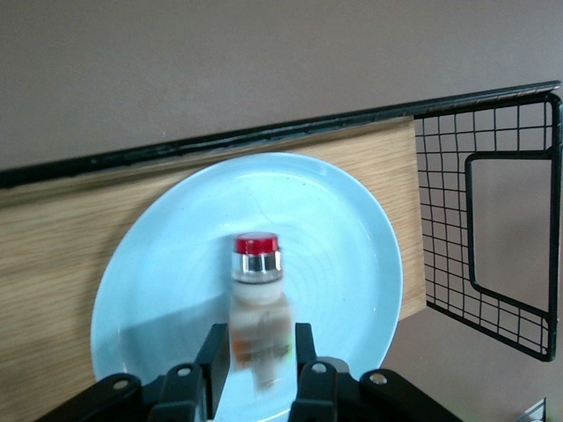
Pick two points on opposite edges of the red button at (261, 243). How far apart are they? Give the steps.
Physical size ≈ 2.2 cm
Edges: (235, 243), (278, 243)
Size in pixels = 278 − 235 = 43 px
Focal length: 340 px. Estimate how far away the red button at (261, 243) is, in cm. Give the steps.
Depth = focal length × physical size / size in pixels = 340 × 2.2 / 43 = 17.4 cm
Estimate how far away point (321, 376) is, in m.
0.112
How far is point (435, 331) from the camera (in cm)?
50.8
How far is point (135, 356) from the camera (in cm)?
17.9
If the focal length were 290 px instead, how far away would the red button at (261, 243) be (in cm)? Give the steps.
Depth = focal length × physical size / size in pixels = 290 × 2.2 / 43 = 14.8 cm
